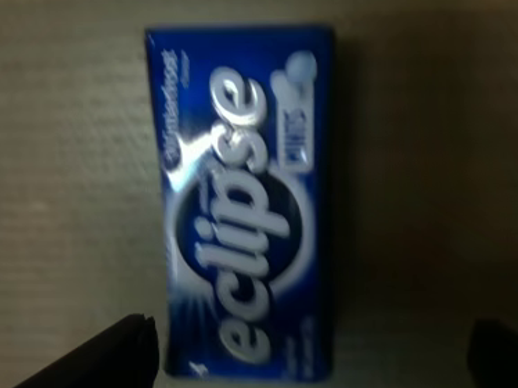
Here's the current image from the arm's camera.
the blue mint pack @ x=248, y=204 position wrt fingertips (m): left by 0.014, up by 0.027 and forward by 0.005
